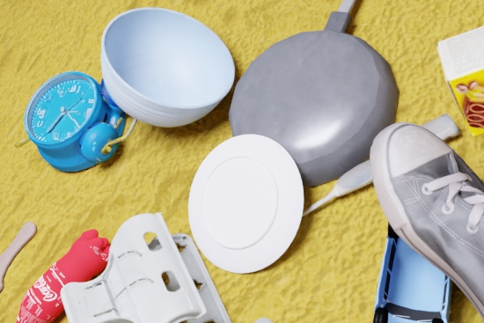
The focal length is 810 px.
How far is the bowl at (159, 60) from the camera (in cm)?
89.4
